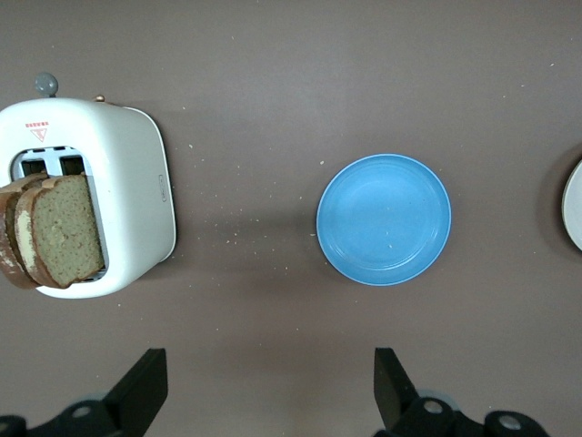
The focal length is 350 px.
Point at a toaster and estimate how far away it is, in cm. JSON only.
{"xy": [57, 136], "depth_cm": 36.4}
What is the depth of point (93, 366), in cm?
60.3
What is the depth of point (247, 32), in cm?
48.9
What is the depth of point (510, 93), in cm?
50.3
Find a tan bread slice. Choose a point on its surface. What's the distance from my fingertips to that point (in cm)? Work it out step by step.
Where the fingertips would meet: pixel (272, 355), depth ≈ 16.4 cm
Tan bread slice: pixel (57, 237), depth ≈ 33.9 cm
Forward = object depth - fingertip depth = 33.9 - 16.4 = 17.5 cm
Right of the fingertips ≈ -21.9 cm
Down from the fingertips ≈ -4.8 cm
Straight-line distance = sqrt(forward^2 + right^2 + down^2) = sqrt(17.5^2 + (-21.9)^2 + (-4.8)^2) = 28.4 cm
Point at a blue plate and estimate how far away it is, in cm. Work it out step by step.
Position in the image: (385, 208)
Opposite edges: (316, 219), (450, 219)
Size in the image = 450 - 316 = 134 px
Physical size ≈ 19.8 cm
Depth = focal length * physical size / size in the image = 350 * 19.8 / 134 = 51.7 cm
